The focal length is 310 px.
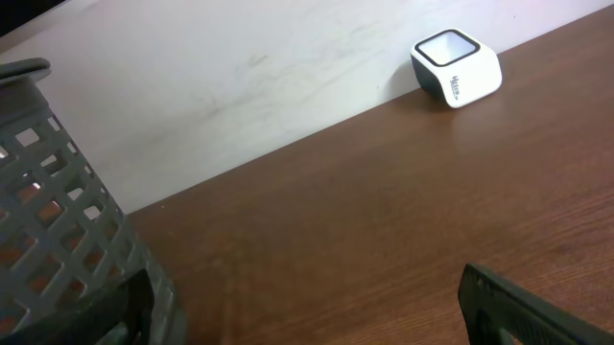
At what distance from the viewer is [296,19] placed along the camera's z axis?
53.5 centimetres

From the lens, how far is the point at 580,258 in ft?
0.758

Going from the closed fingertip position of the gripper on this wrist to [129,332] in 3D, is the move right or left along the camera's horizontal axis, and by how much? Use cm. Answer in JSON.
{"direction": "left", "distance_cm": 4.8}

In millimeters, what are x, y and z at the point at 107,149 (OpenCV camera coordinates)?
(-414, -48, 639)

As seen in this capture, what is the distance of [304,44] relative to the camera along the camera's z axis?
554mm

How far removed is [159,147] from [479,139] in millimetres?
579

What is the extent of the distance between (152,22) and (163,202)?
35.3 cm

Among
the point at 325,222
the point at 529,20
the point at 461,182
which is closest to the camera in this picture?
the point at 461,182

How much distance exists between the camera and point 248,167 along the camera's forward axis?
631mm

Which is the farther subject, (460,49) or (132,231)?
(460,49)

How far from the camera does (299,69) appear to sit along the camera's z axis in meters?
0.576

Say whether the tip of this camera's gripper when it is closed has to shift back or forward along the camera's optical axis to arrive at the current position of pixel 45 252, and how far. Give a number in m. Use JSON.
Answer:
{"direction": "forward", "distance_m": 0.108}

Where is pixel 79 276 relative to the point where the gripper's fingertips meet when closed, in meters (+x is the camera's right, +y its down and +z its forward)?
(-0.162, 0.040, 0.124)

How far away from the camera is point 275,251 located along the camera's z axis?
384 mm

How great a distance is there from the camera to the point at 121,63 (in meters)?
0.560

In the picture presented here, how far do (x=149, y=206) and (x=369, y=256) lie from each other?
0.551m

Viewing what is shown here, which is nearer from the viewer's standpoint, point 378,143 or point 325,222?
point 325,222

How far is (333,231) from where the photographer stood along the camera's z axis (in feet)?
1.214

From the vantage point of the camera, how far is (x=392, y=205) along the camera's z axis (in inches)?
14.29

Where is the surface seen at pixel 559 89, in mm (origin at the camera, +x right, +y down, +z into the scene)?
(335, -112, 410)

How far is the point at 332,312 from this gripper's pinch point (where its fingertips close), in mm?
209

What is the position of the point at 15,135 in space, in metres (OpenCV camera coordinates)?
(-0.206, -0.027, 0.218)

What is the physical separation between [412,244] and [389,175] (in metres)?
0.126

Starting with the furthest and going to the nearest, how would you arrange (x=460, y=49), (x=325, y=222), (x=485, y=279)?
(x=460, y=49) → (x=325, y=222) → (x=485, y=279)

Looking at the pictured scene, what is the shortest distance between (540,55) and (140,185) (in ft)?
2.636

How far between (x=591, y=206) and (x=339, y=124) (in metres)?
0.421

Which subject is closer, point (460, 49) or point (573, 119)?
point (573, 119)
